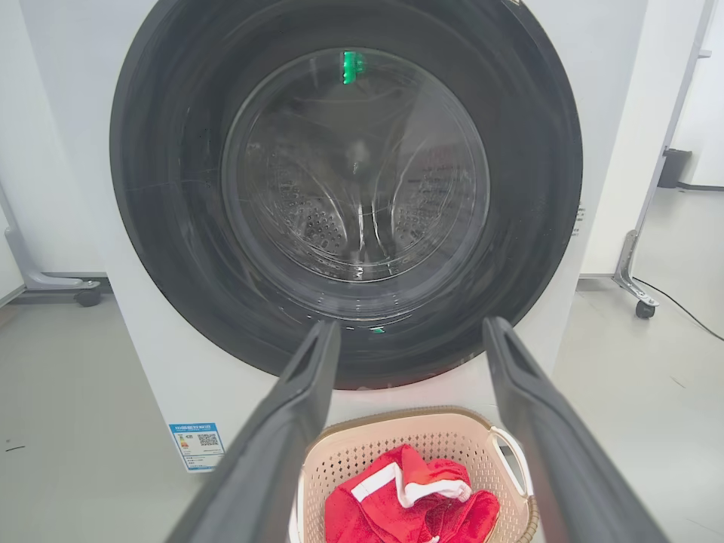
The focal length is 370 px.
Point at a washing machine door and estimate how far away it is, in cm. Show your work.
Location: (163, 225)
Edge pixels: (115, 194), (578, 194)
Size in the image = 578 - 115 = 463 px
True size ≈ 38.1 cm
Depth = focal length * true size / size in the image = 370 * 38.1 / 463 = 30.4 cm
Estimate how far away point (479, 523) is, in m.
0.400
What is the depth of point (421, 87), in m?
0.331
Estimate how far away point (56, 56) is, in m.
0.261
